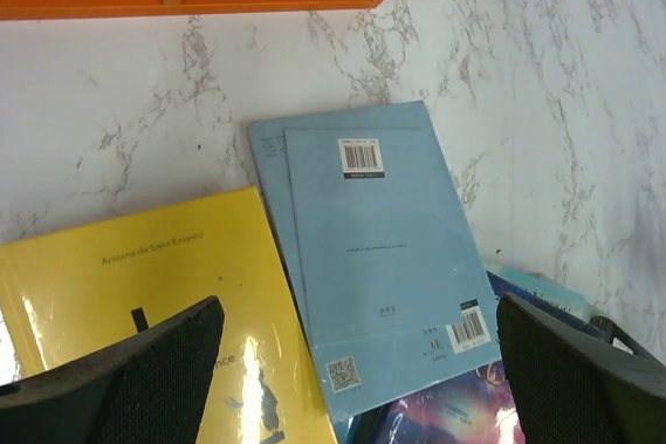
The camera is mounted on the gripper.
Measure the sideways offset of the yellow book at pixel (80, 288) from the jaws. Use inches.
Left 5.9 inches.
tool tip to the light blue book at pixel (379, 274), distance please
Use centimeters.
17.9 centimeters.
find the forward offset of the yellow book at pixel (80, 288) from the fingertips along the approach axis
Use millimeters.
56 millimeters.
